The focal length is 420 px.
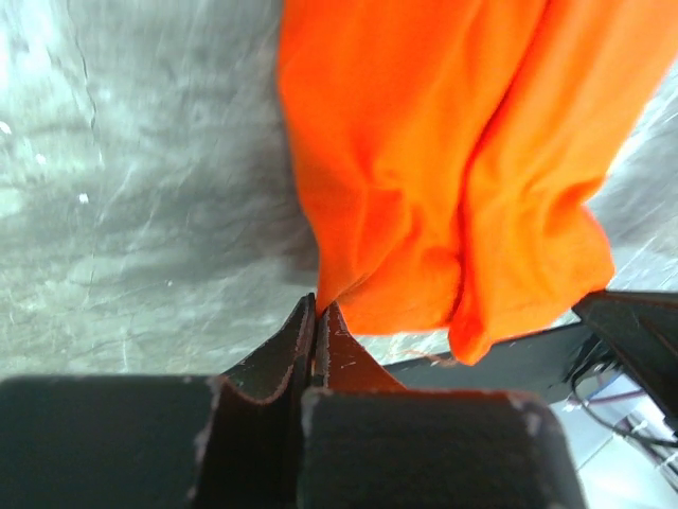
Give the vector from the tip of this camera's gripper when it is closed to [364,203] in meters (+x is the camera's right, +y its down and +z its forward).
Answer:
(0.017, -0.040, 0.019)

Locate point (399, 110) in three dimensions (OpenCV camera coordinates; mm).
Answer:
(23, -55, 154)

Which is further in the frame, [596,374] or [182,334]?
[596,374]

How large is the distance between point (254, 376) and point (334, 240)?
0.311 feet

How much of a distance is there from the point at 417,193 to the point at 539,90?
65 millimetres

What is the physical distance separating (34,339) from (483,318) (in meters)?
0.205

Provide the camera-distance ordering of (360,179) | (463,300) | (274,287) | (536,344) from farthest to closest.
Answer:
1. (536,344)
2. (463,300)
3. (274,287)
4. (360,179)

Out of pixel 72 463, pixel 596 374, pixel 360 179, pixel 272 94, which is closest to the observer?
pixel 72 463

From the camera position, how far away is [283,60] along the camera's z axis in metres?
0.128

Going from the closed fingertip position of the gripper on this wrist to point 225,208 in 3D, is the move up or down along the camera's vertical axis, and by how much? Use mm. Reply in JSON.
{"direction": "up", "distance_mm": 35}

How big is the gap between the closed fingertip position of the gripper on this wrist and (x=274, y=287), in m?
0.040

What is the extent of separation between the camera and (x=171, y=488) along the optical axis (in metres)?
0.029

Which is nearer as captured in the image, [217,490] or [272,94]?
[217,490]

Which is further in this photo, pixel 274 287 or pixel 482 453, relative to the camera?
pixel 274 287

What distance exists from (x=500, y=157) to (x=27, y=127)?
0.567ft

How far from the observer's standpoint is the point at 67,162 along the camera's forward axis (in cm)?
11.9

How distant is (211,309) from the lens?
175 millimetres

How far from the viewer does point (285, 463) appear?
0.192 feet

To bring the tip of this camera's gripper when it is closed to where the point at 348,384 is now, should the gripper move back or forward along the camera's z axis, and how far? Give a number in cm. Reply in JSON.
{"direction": "back", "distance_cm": 7.4}

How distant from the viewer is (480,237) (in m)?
0.207

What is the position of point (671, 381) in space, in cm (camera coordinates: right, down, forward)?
(16.8, 6.2, 20.6)

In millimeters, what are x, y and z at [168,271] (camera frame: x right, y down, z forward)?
(-63, 6, 155)

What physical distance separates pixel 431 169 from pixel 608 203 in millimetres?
156

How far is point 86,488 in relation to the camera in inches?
1.13

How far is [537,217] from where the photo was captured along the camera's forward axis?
22.1 cm

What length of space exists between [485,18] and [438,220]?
8.4cm

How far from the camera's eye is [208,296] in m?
0.170
